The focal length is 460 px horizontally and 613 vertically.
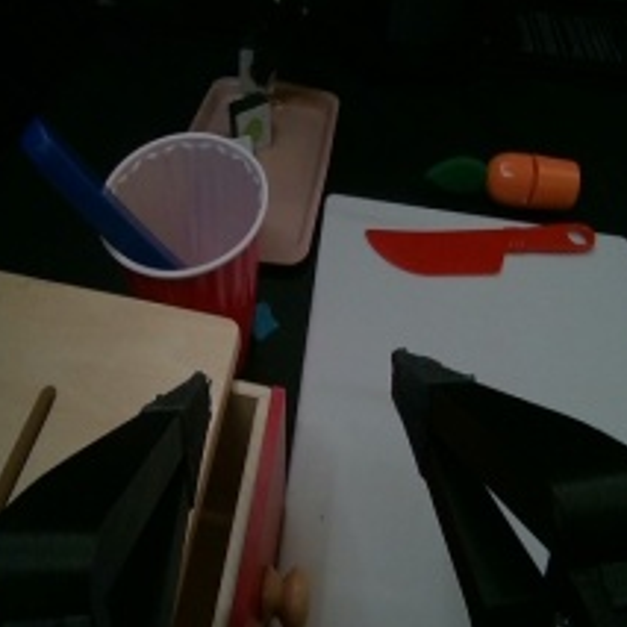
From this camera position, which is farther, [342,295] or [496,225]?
[496,225]

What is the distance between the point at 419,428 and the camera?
0.129 meters

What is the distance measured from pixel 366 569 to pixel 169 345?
0.451ft

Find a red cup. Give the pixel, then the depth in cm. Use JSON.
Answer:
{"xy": [186, 213], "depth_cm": 28.5}

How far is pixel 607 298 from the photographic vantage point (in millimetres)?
339

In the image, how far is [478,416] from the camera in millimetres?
99

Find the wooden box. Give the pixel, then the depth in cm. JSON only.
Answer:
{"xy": [63, 398], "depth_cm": 17.3}

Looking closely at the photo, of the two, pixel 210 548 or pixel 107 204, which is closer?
pixel 107 204

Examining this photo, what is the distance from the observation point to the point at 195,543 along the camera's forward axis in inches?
9.35

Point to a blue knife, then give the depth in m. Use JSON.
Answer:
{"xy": [86, 186], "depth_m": 0.197}

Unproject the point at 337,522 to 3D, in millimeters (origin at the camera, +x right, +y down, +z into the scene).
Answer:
(13, 87, 252)

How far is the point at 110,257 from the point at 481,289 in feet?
0.936

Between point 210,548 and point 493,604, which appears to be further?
point 210,548

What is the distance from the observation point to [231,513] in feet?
0.791

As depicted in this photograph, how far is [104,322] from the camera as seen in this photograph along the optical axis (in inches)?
7.58

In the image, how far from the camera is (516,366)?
30.7cm

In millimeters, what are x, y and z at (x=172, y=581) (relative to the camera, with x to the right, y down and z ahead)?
(-33, 47, 105)

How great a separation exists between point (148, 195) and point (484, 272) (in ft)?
0.795

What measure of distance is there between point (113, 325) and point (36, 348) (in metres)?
0.032

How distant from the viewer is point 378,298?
0.334 metres
